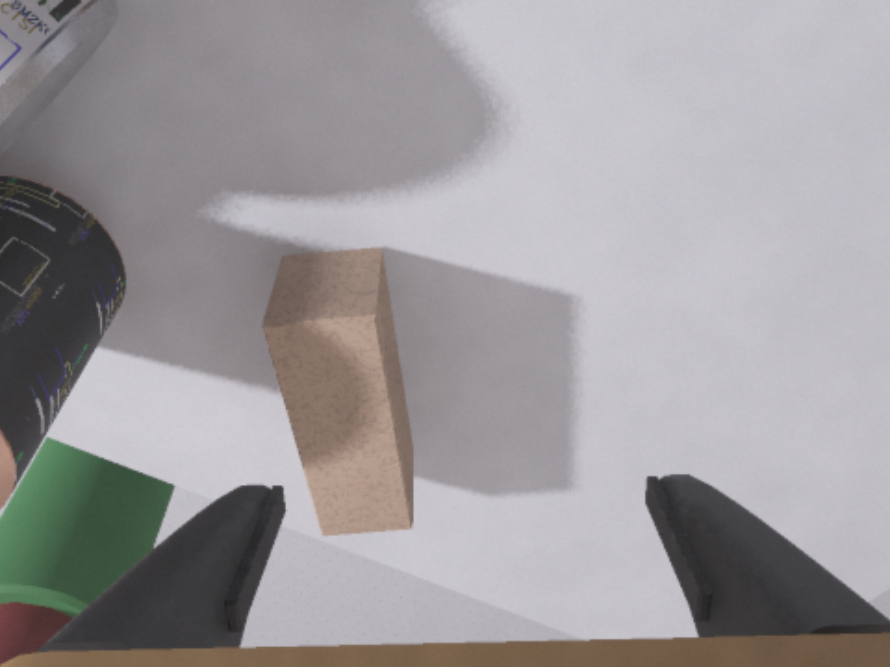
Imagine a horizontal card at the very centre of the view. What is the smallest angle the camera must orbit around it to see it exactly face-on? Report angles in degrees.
About 36 degrees
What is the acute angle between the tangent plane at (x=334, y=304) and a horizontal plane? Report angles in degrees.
About 90 degrees
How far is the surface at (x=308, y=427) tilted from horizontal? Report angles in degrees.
About 0 degrees
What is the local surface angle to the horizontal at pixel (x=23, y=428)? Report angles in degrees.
About 90 degrees
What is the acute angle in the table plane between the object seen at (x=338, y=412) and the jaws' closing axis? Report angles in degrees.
About 87 degrees
